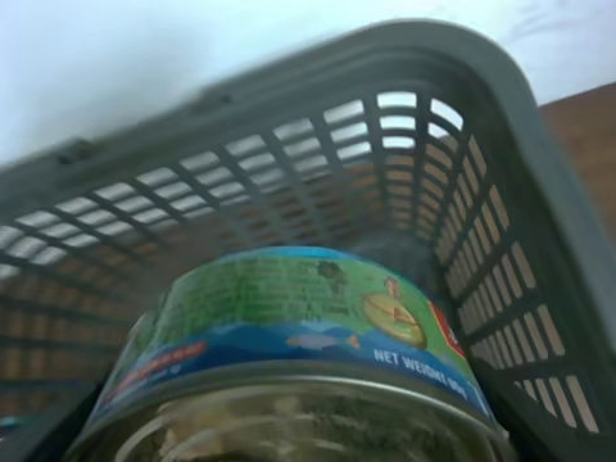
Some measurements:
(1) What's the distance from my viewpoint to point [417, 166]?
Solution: Looks like 33.7cm.
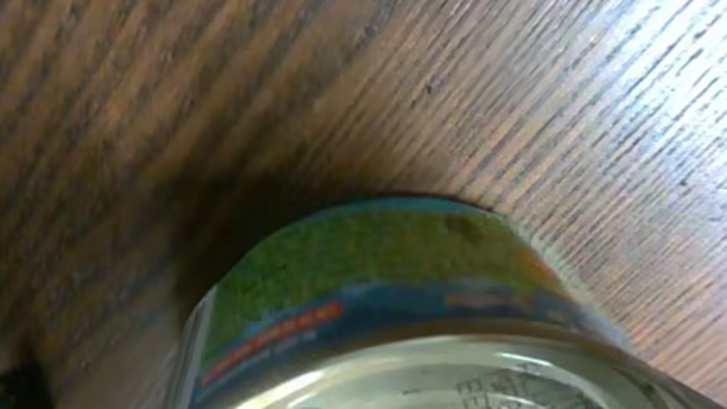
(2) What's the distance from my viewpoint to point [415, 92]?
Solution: Looks like 7.7cm.
